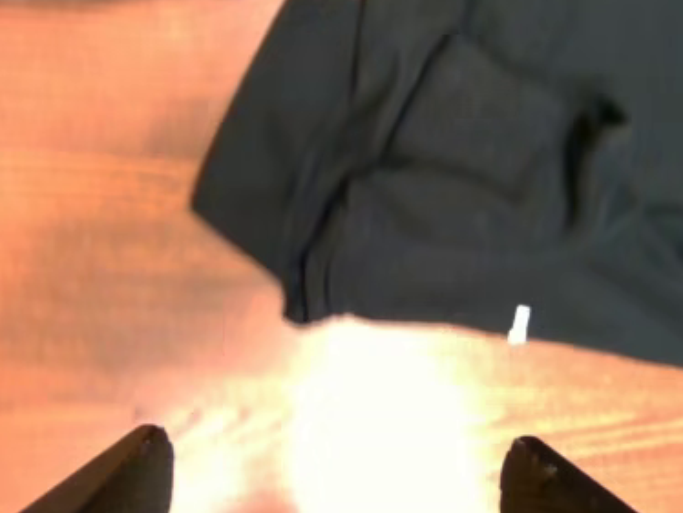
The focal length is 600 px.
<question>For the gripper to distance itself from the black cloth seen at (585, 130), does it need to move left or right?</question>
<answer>Left.</answer>
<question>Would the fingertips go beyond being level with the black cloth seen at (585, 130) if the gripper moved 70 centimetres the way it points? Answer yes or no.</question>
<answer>Yes.</answer>
